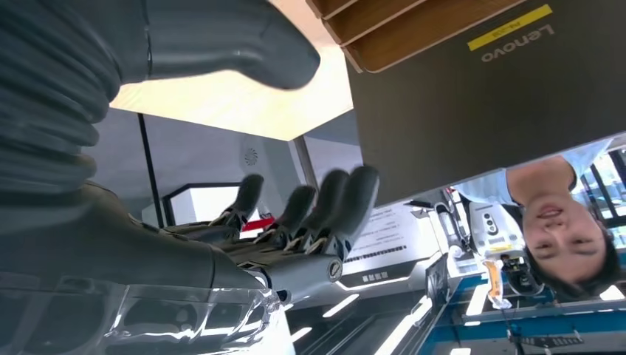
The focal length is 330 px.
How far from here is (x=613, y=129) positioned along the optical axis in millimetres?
237

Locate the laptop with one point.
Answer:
(492, 89)
